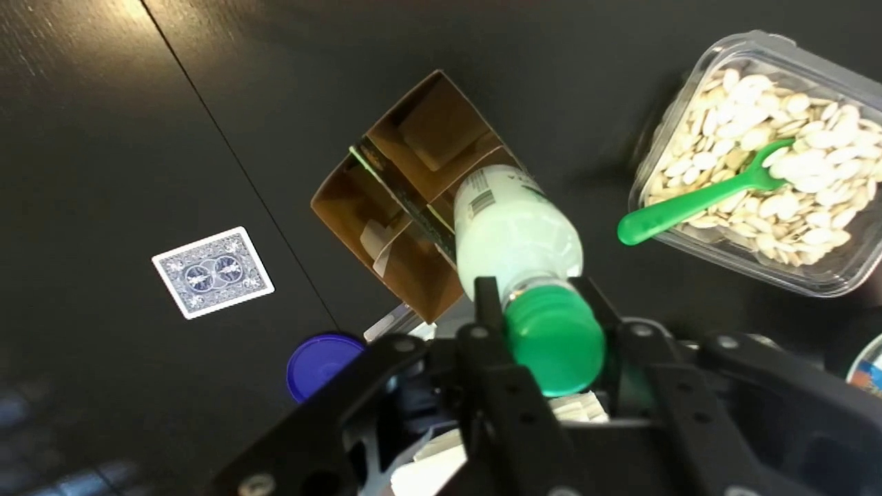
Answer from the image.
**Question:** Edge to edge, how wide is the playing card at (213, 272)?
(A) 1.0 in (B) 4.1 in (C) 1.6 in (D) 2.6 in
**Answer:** (D) 2.6 in

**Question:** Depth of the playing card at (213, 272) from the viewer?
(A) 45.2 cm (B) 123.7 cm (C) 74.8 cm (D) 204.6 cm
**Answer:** (A) 45.2 cm

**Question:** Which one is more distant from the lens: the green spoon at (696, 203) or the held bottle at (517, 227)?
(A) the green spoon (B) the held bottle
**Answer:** (A) the green spoon

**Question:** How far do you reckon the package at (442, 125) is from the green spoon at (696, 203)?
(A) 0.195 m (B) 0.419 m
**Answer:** (A) 0.195 m

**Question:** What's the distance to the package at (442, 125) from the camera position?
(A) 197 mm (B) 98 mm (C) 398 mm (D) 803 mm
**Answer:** (C) 398 mm

